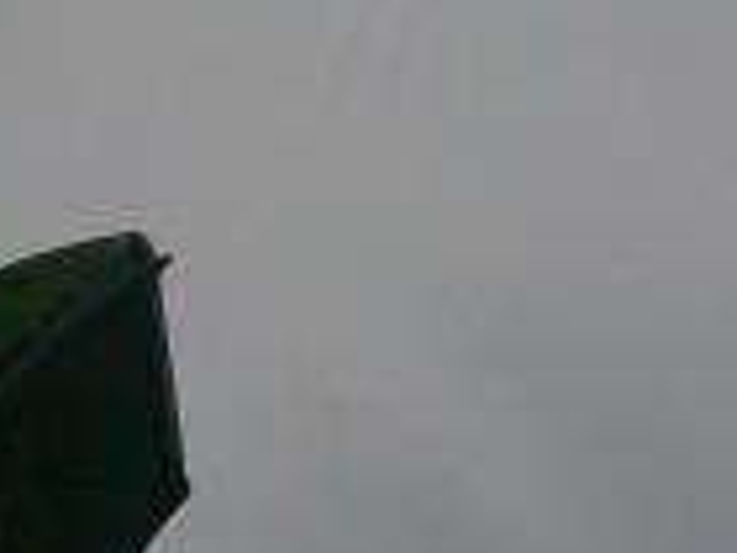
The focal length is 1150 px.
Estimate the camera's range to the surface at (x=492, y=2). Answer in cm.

About 22.7 cm

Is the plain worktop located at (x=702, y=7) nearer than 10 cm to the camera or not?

No

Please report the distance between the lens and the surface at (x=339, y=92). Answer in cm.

About 21.9 cm

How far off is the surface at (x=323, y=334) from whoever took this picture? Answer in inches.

About 7.1 in

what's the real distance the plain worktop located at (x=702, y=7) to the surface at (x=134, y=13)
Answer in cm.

About 11.6 cm

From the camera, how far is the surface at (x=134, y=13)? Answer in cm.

About 24.9 cm

